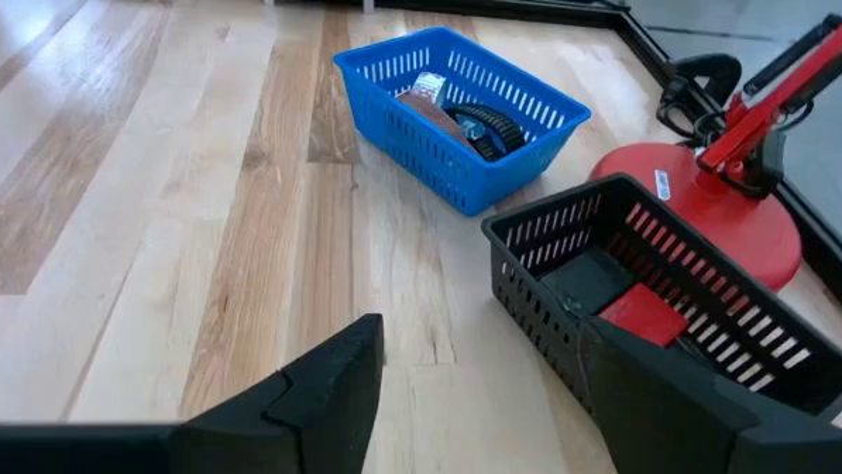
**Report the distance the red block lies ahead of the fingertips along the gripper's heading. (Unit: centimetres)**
13.3 cm

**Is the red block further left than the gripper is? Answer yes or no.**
No

